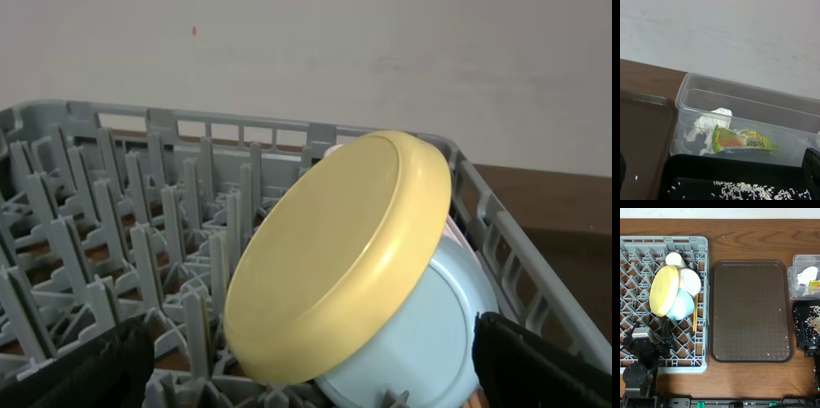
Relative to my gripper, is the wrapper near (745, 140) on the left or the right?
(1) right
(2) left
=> (1)
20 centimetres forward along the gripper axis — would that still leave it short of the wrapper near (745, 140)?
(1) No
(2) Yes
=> (1)
